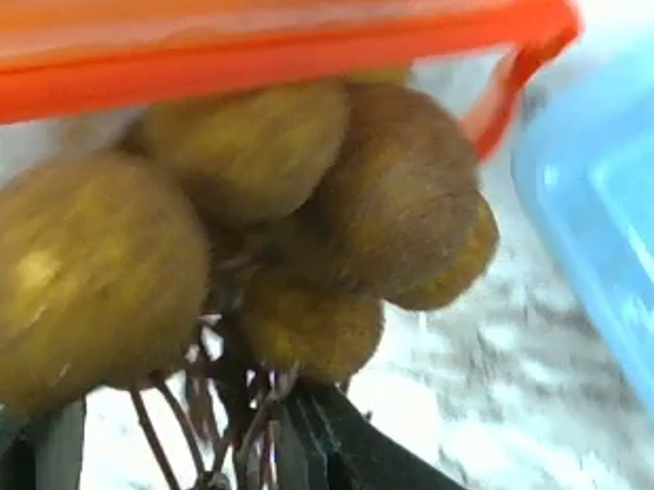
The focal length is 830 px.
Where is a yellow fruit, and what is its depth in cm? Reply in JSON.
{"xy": [81, 267], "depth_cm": 8.7}
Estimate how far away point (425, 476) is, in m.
0.090
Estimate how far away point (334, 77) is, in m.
0.103
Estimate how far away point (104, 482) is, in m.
0.379
